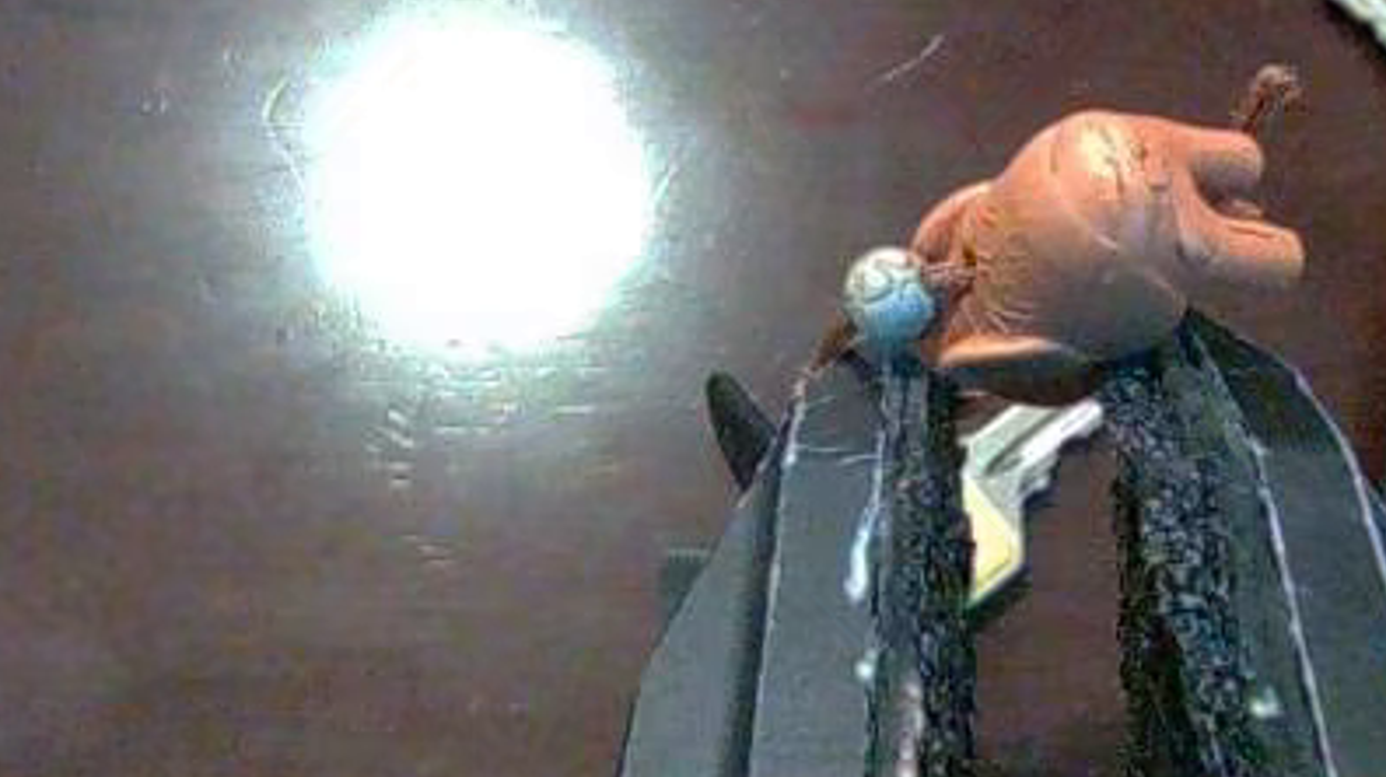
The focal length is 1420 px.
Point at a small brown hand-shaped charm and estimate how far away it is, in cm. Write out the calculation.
Location: (1118, 218)
Edges: (928, 334), (1262, 155)
Span in pixels = √((1262 − 928)² + (334 − 155)²) = 379 px
Real span ≈ 2.5 cm
Depth = focal length × real span ÷ span in pixels = 1420 × 2.5 ÷ 379 = 9.4 cm
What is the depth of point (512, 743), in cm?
13.0
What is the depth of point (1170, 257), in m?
0.088
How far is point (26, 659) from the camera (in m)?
0.132
